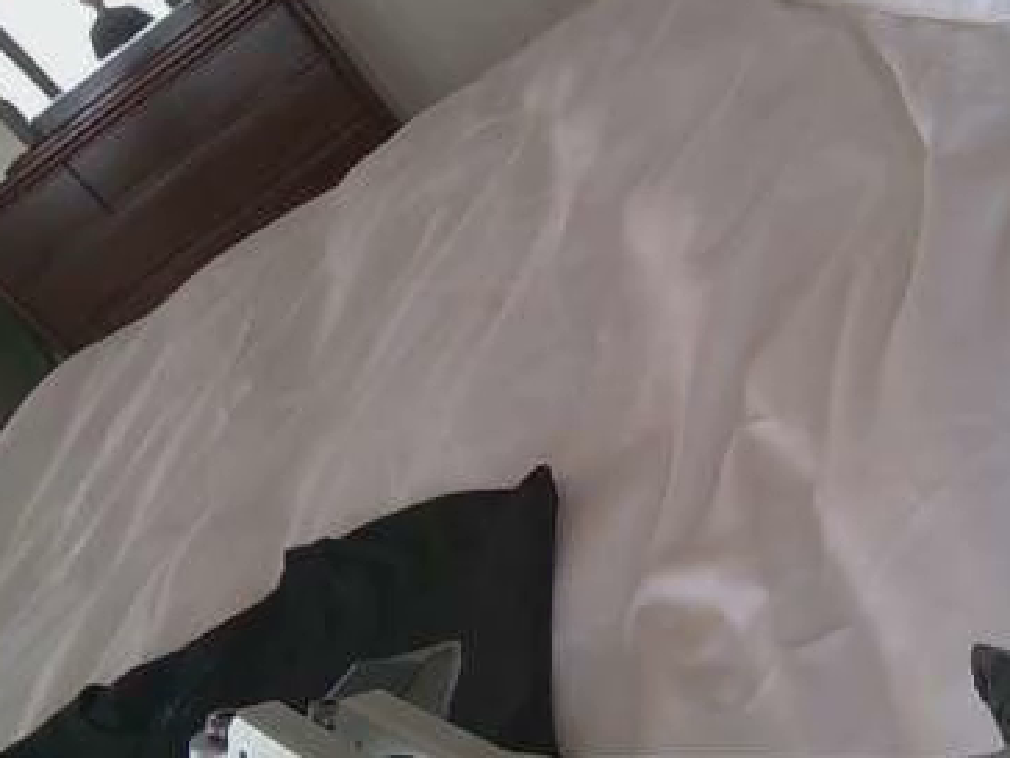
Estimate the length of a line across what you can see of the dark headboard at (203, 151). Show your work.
True size ≈ 112.0 cm
Edge pixels: (6, 302), (339, 47)
Size in pixels = √((339 − 6)² + (302 − 47)²) = 419 px
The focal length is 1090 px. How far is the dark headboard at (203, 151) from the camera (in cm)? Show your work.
Depth = focal length × true size / size in pixels = 1090 × 112.0 / 419 = 291.4 cm
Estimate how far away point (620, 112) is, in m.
0.940
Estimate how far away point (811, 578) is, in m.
0.410
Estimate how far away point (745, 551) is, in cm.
44.5
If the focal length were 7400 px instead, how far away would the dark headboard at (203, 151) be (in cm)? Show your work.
Depth = focal length × true size / size in pixels = 7400 × 112.0 / 419 = 1978.0 cm
